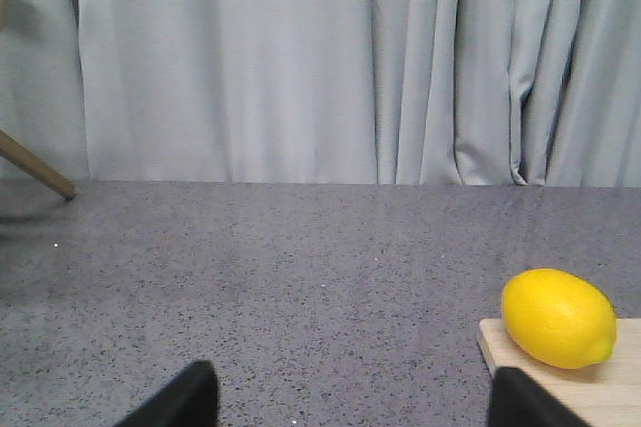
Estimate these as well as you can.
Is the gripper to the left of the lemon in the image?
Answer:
yes
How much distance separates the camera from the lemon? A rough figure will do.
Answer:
From the lens, the lemon is about 15 inches away.
